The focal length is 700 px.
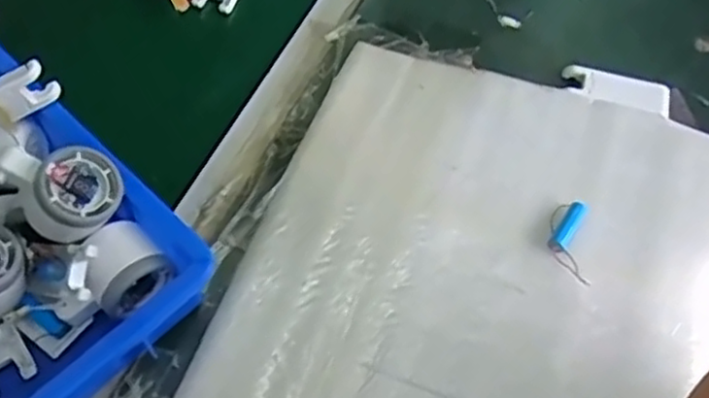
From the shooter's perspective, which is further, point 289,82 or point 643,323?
point 289,82

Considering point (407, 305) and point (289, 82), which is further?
point (289, 82)

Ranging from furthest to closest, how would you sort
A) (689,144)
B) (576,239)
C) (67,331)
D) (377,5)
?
(377,5)
(689,144)
(576,239)
(67,331)

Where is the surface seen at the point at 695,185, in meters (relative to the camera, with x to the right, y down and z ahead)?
(0.296, -0.011, 0.607)

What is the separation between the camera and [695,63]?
2.342 ft

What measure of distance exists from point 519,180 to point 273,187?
21.2 cm

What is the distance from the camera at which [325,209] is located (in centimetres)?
58.8

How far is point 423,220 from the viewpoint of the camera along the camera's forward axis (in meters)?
0.578

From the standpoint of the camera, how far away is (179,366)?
0.525 meters

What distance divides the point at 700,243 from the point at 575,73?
198 millimetres

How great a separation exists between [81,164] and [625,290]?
1.394 ft

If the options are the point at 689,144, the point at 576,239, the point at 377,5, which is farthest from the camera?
the point at 377,5

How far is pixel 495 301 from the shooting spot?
552 millimetres

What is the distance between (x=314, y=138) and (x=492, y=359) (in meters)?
0.245

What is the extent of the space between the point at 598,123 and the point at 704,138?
0.097m

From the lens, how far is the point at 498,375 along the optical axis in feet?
1.736

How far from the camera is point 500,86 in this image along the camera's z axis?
0.642m

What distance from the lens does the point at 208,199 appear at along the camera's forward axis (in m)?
0.603

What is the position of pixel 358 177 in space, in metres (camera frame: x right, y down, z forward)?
(0.004, -0.019, 0.605)

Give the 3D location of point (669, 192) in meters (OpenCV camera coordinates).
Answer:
(0.273, -0.005, 0.607)

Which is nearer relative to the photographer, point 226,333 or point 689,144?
point 226,333

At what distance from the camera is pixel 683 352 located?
0.535 metres

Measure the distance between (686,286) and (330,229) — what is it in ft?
0.949
